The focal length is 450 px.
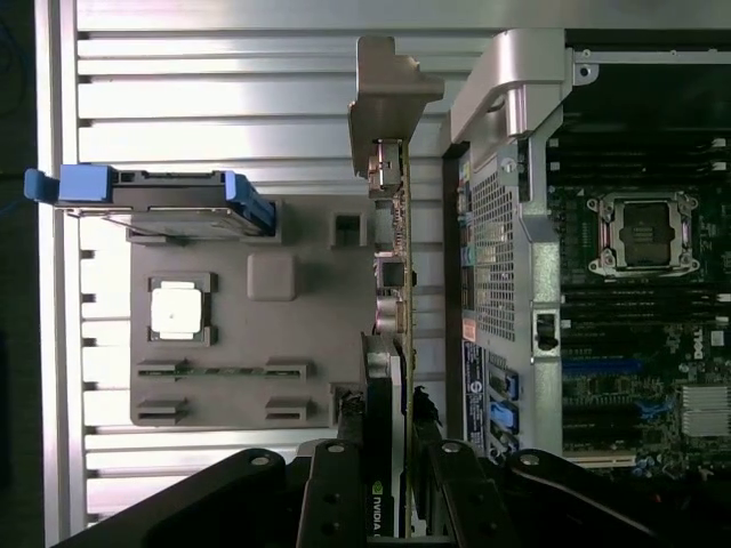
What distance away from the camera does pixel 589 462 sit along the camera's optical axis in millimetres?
386

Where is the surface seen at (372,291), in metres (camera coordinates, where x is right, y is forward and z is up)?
(0.007, 0.404, -0.011)

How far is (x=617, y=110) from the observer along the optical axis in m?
0.34

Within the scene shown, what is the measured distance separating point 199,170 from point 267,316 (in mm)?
148

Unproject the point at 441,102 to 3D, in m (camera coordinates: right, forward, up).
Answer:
(0.071, 0.413, 0.163)

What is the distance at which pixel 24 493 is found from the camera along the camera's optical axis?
4.050ft

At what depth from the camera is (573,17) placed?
0.42 m

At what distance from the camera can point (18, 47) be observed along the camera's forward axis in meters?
1.26

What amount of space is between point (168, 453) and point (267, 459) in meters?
0.36

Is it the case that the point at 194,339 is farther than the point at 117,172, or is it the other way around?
the point at 194,339

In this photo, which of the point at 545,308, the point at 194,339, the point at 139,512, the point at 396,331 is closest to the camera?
the point at 139,512

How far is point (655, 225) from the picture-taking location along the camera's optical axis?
1.302ft

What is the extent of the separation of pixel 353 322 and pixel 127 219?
0.20 meters

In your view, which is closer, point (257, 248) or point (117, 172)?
point (117, 172)

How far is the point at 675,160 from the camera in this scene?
1.304 ft

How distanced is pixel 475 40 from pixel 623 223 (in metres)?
0.21

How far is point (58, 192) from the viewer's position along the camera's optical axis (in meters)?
0.25

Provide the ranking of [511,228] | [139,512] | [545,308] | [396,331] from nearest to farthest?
[139,512] < [396,331] < [545,308] < [511,228]

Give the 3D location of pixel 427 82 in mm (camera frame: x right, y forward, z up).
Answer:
(18, 126, 56)

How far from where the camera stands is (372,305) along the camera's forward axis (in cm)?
40.4

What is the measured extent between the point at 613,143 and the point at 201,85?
14.83 inches

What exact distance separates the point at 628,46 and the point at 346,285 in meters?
0.26

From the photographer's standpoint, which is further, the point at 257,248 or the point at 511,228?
the point at 257,248
